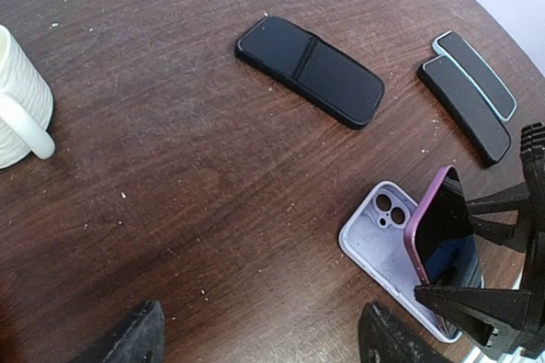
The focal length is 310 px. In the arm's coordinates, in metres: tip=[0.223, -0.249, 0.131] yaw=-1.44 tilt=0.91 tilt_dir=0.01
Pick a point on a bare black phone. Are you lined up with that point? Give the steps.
Bare black phone: at (280, 49)
Where the gripper would land if it went straight down: (233, 313)
Offset right in the picture ≈ 0.034 m
Offset up in the picture ≈ 0.239 m
Picture right, in the arm's axes = (cos(yaw), sin(yaw)) = (cos(-1.44), sin(-1.44)) = (0.130, -0.991)
Picture up, in the arm's axes = (-sin(yaw), cos(yaw)) = (0.991, 0.130)
Move = offset right * picture right + offset up * picture up = 0.034 * (0.130, -0.991) + 0.239 * (0.991, 0.130) = (0.241, -0.003) m
Goal = tip + move = (0.223, -0.249) + (0.241, -0.003) = (0.464, -0.252) m
Distance to move = sqrt(0.241^2 + (-0.003)^2) = 0.241 m
Lined up (within 0.02 m)? 0.241 >= 0.02, so no
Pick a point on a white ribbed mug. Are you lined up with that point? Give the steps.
White ribbed mug: at (5, 99)
Where the gripper would land if it went straight down: (233, 313)
Offset right in the picture ≈ -0.173 m
Offset up in the picture ≈ 0.114 m
Picture right, in the arm's axes = (cos(yaw), sin(yaw)) = (cos(-1.44), sin(-1.44)) = (0.130, -0.991)
Picture up, in the arm's axes = (-sin(yaw), cos(yaw)) = (0.991, 0.130)
Move = offset right * picture right + offset up * picture up = -0.173 * (0.130, -0.991) + 0.114 * (0.991, 0.130) = (0.090, 0.186) m
Goal = tip + move = (0.223, -0.249) + (0.090, 0.186) = (0.313, -0.063) m
Distance to move = sqrt(0.090^2 + 0.186^2) = 0.207 m
Lined up (within 0.02 m)? 0.207 >= 0.02, so no
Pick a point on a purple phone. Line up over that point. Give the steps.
Purple phone: at (439, 242)
Where the gripper would land if it went straight down: (233, 313)
Offset right in the picture ≈ 0.127 m
Offset up in the picture ≈ 0.039 m
Picture right, in the arm's axes = (cos(yaw), sin(yaw)) = (cos(-1.44), sin(-1.44)) = (0.130, -0.991)
Picture up, in the arm's axes = (-sin(yaw), cos(yaw)) = (0.991, 0.130)
Move = offset right * picture right + offset up * picture up = 0.127 * (0.130, -0.991) + 0.039 * (0.991, 0.130) = (0.055, -0.121) m
Goal = tip + move = (0.223, -0.249) + (0.055, -0.121) = (0.278, -0.370) m
Distance to move = sqrt(0.055^2 + (-0.121)^2) = 0.133 m
Lined up to begin with (within 0.02 m)? 0.133 >= 0.02, so no
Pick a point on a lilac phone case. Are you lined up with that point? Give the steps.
Lilac phone case: at (376, 247)
Where the gripper would land if it went straight down: (233, 313)
Offset right in the picture ≈ 0.115 m
Offset up in the picture ≈ 0.050 m
Picture right, in the arm's axes = (cos(yaw), sin(yaw)) = (cos(-1.44), sin(-1.44)) = (0.130, -0.991)
Picture up, in the arm's axes = (-sin(yaw), cos(yaw)) = (0.991, 0.130)
Move = offset right * picture right + offset up * picture up = 0.115 * (0.130, -0.991) + 0.050 * (0.991, 0.130) = (0.065, -0.107) m
Goal = tip + move = (0.223, -0.249) + (0.065, -0.107) = (0.288, -0.356) m
Distance to move = sqrt(0.065^2 + (-0.107)^2) = 0.125 m
Lined up (within 0.02 m)? 0.125 >= 0.02, so no
